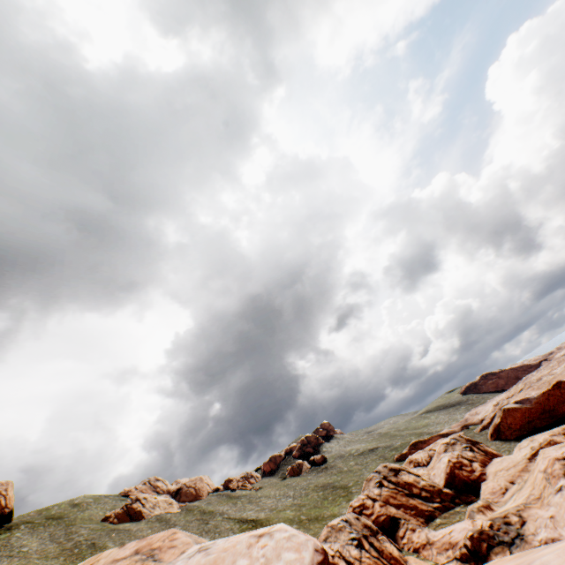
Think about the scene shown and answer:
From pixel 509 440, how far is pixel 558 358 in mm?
39669

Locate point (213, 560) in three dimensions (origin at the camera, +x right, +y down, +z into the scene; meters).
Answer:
(-3.92, 15.73, 16.00)

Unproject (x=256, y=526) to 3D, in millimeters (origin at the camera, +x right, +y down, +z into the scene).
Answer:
(-5082, 47631, 55125)

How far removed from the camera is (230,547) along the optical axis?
55.0 feet

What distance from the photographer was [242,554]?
1591 centimetres

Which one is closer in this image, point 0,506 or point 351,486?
point 351,486

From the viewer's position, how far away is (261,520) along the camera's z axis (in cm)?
5712

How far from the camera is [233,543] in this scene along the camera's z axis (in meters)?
17.2

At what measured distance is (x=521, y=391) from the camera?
210 feet

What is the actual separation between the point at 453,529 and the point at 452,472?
13.5 m

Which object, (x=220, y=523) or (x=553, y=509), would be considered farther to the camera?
(x=220, y=523)

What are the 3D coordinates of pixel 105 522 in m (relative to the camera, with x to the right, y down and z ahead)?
(-43.51, 58.91, 69.44)

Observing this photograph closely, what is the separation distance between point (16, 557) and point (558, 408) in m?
109

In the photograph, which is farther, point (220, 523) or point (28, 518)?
point (28, 518)

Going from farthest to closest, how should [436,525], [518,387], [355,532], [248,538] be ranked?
[518,387] → [436,525] → [355,532] → [248,538]

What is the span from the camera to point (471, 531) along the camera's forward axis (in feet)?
102

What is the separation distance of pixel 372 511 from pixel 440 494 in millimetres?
10875

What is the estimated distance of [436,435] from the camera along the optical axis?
232 feet

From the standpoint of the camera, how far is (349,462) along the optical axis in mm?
79625

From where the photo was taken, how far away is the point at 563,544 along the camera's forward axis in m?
2.51

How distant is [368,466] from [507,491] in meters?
39.2

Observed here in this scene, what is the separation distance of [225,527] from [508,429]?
6185cm

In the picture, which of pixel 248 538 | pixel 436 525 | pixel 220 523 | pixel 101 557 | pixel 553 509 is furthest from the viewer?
pixel 220 523
